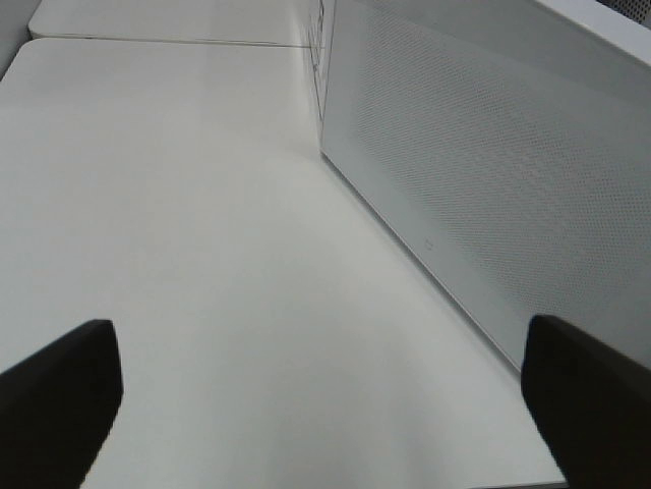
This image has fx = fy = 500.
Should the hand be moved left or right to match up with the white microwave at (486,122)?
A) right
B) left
A) right
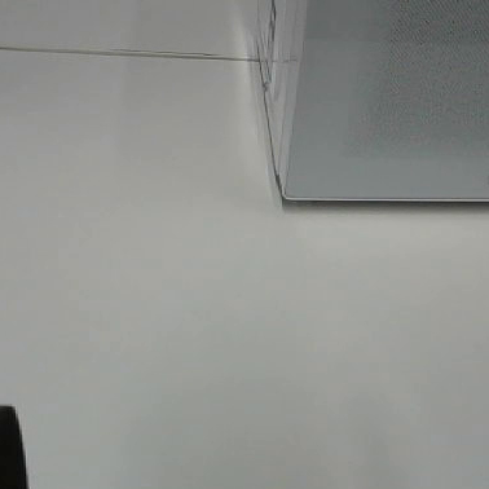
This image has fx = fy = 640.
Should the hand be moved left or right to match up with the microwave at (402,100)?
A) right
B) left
A) right
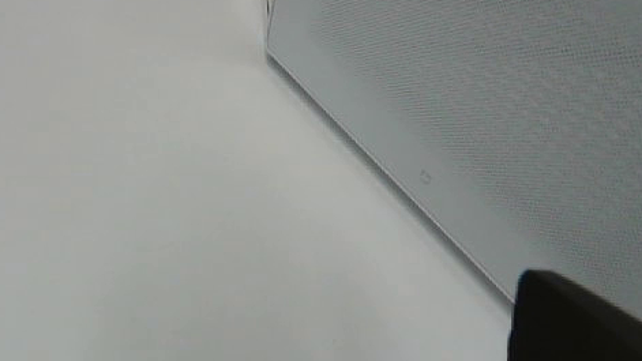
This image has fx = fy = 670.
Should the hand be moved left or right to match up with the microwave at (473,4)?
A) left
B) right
B) right
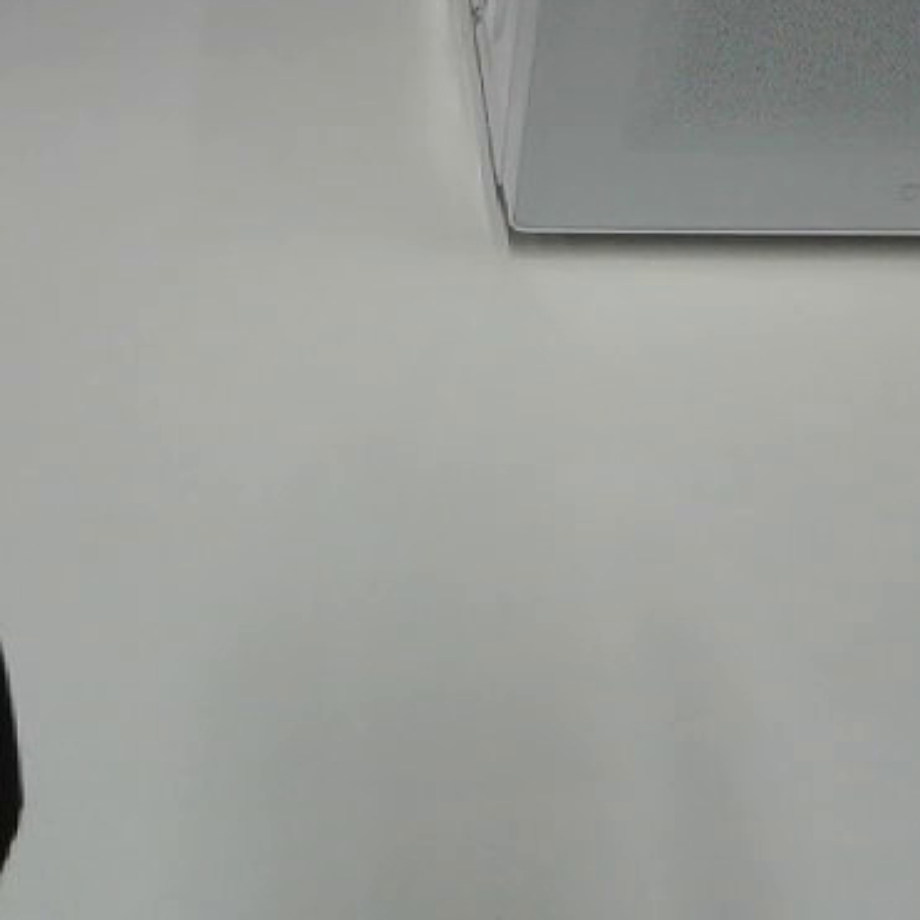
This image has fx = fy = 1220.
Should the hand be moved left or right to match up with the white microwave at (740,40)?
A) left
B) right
B) right
